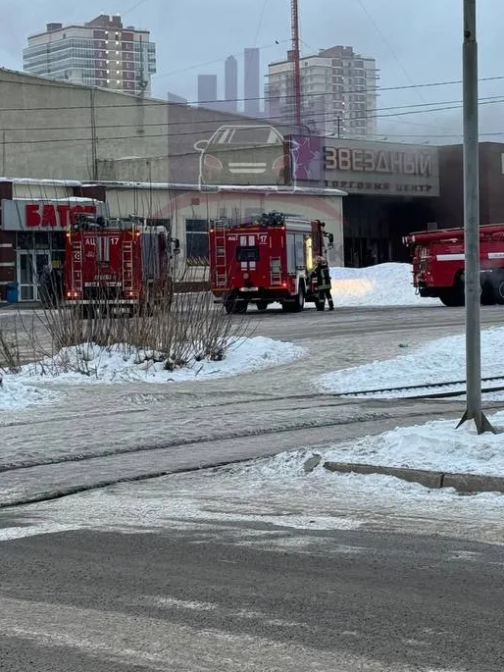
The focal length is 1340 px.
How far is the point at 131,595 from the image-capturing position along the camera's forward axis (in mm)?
6759

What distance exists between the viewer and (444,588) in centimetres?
676

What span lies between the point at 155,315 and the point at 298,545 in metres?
13.5

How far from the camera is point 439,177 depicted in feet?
248

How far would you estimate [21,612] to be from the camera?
21.2 feet

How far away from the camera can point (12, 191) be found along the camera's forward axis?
5405 cm

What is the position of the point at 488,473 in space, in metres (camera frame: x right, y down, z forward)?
(1.78, 1.03, 10.06)

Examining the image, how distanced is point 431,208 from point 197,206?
21.2 metres

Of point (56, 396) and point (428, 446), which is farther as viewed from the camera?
point (56, 396)

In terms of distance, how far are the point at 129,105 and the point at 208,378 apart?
51130 millimetres

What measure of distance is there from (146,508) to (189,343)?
11.8 meters

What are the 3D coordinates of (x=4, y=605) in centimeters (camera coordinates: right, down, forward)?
(-121, 131, 662)

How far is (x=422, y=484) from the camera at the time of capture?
33.8 ft

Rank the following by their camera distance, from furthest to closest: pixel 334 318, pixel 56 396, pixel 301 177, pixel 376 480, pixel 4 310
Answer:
pixel 301 177 > pixel 4 310 > pixel 334 318 > pixel 56 396 > pixel 376 480

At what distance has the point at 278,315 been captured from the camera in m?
39.0

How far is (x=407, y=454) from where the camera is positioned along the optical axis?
439 inches

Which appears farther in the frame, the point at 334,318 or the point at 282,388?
the point at 334,318

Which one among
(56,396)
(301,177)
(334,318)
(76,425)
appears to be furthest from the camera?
(301,177)

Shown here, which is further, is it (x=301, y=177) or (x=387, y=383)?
(x=301, y=177)

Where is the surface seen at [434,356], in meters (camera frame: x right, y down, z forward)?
(3.06, 0.34, 22.32)

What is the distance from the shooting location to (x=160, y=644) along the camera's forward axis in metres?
5.78

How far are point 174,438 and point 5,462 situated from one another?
2.23 m

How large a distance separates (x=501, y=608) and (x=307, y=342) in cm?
2096
